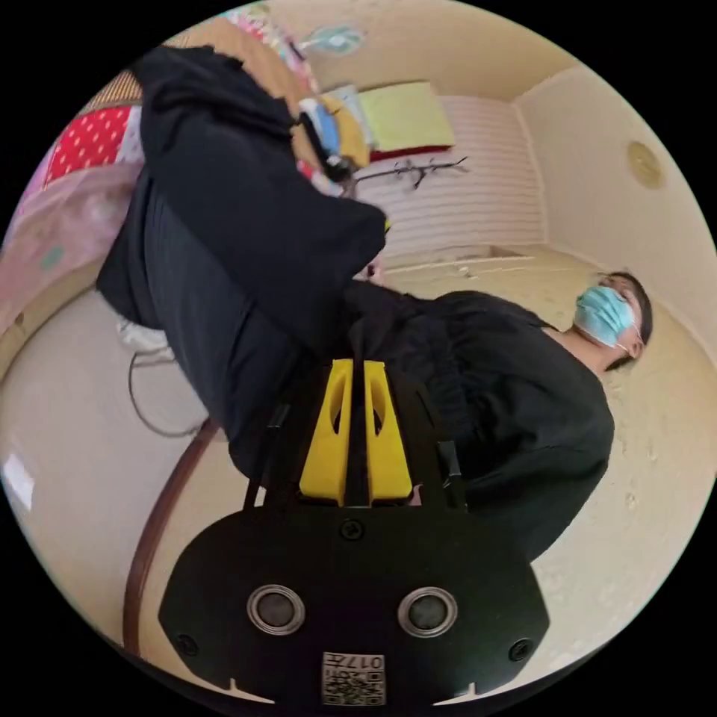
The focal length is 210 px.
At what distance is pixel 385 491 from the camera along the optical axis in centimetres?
6.2

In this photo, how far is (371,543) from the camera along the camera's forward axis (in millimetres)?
43

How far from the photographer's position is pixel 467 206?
2188mm

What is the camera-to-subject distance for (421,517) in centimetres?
4.9

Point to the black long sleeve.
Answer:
[246,224]

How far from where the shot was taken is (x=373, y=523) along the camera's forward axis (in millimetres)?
48

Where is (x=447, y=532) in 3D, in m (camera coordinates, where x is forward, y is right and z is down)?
(0.044, 0.023, 0.045)

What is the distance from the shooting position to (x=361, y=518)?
0.049 meters

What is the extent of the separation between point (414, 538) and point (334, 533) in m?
0.021

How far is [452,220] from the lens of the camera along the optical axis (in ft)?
7.753

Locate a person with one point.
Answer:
(523, 388)

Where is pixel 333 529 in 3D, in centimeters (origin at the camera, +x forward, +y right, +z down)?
(4.6, -0.8, 4.3)

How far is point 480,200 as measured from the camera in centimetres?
209.4
